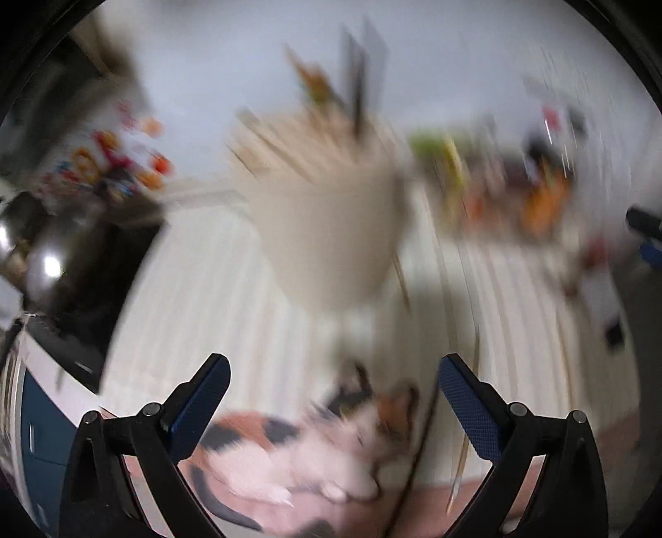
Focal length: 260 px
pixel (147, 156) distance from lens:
15 in
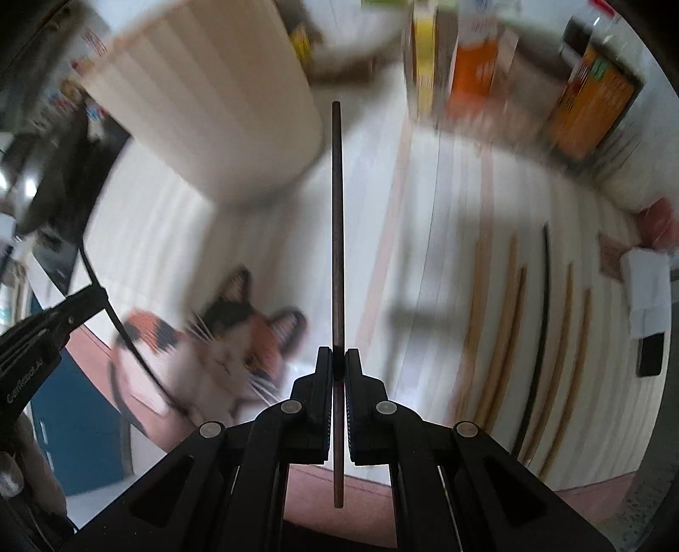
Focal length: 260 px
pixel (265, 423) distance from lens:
3 in
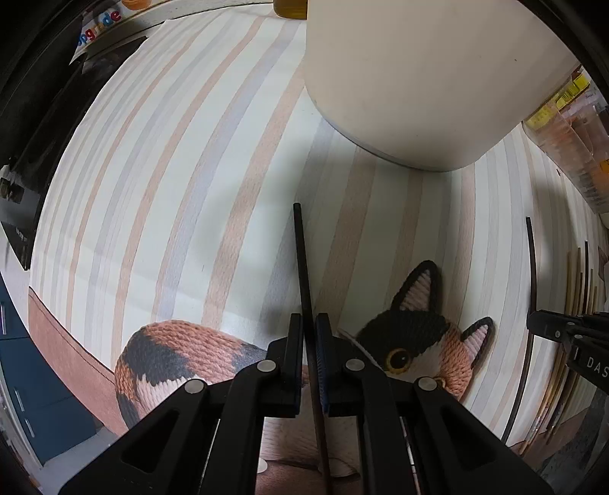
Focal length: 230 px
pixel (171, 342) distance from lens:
5 in
